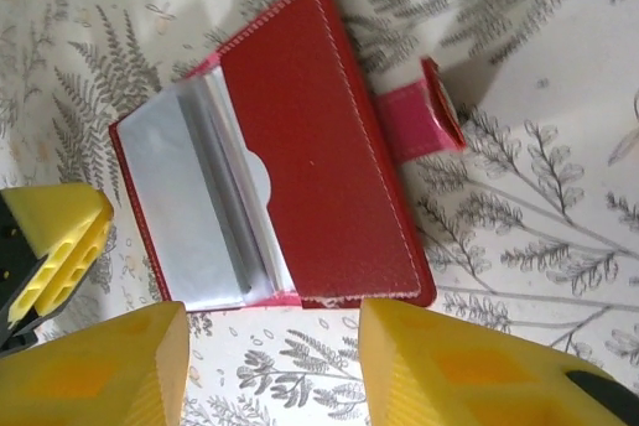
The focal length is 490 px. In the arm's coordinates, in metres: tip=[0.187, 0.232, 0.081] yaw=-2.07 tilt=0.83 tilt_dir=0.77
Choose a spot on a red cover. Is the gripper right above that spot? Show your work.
Red cover: at (337, 207)
Where the gripper would land: (447, 225)
Error right in the picture ≈ -0.033 m
Error up in the picture ≈ 0.000 m
Picture right, in the arm's axes = (cos(yaw), sin(yaw)) = (cos(-2.07), sin(-2.07)) = (-0.479, -0.878)
Picture up, in the arm's axes = (-sin(yaw), cos(yaw)) = (0.878, -0.479)
Move = error right * picture right + error up * picture up = -0.033 * (-0.479, -0.878) + 0.000 * (0.878, -0.479) = (0.016, 0.029) m
Goal = tip + move = (0.187, 0.232) + (0.016, 0.029) = (0.203, 0.261) m
Distance to move = sqrt(0.016^2 + 0.029^2) = 0.033 m
Lined up (within 0.02 m)? 0.033 >= 0.02, so no
